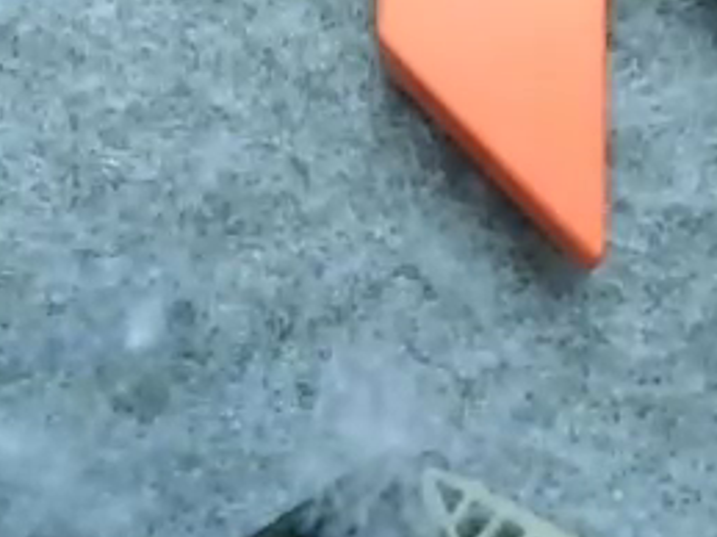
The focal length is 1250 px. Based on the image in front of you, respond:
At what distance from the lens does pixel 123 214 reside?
14.3 centimetres

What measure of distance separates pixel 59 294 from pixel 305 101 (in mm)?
35

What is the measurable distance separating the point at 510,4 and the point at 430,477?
5.2 centimetres

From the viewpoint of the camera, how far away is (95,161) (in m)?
0.144

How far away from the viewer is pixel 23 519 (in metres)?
0.138

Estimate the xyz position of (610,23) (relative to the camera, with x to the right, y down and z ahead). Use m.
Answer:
(0.029, -0.028, 0.144)

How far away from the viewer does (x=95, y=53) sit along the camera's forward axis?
0.481 feet

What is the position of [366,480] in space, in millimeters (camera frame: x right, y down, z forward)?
(1, 23, 134)

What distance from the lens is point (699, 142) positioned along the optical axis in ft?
0.461

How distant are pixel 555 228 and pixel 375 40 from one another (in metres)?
0.032

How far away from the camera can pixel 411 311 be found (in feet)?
0.457

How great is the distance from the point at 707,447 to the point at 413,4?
0.058 meters

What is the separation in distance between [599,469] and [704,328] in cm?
2.0

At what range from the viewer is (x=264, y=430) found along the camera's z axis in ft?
0.453

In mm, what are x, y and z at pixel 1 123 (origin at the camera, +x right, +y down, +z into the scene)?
(-40, -16, 146)

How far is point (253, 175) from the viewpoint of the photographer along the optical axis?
0.469 feet

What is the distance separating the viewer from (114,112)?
0.477ft
